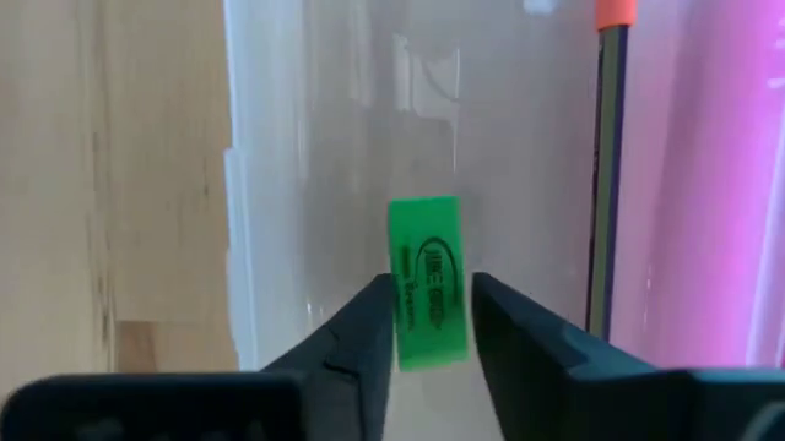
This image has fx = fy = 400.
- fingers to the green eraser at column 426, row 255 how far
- 1.1 centimetres
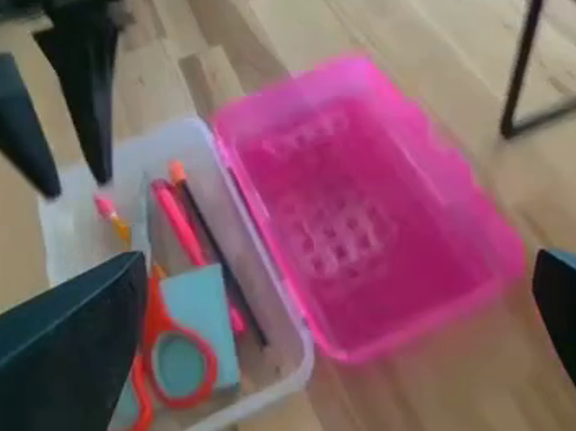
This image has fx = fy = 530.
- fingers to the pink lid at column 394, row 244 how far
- 25.1 centimetres
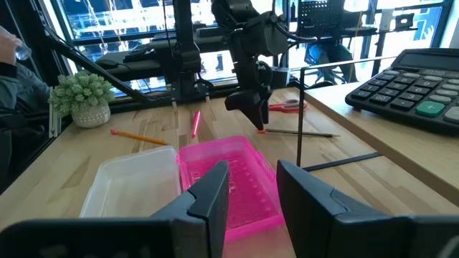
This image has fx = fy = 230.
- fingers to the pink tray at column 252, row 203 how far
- 25.1 centimetres
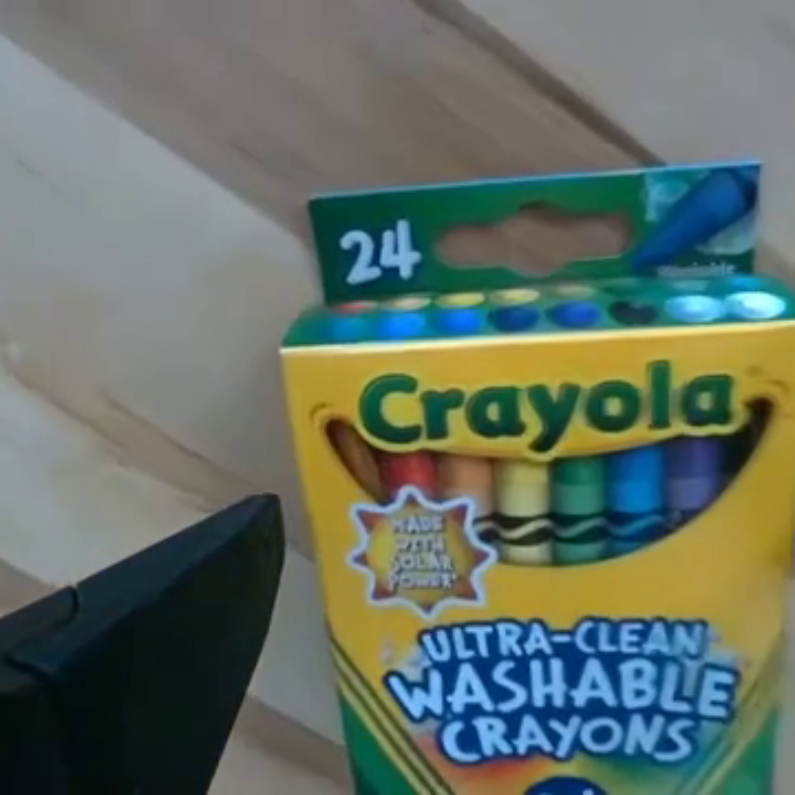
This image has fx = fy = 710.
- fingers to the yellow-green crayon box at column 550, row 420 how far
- 2.0 centimetres
